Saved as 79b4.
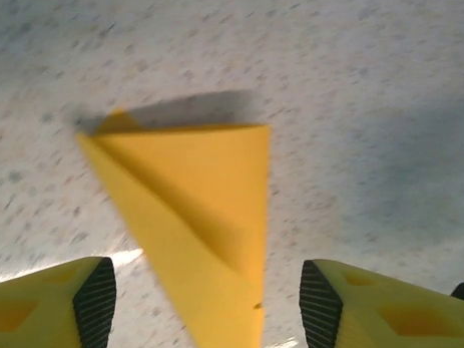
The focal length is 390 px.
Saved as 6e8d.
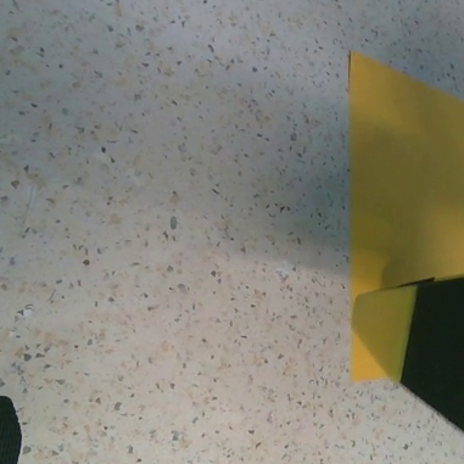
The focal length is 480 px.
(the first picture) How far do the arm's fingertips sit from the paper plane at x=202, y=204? 85 mm
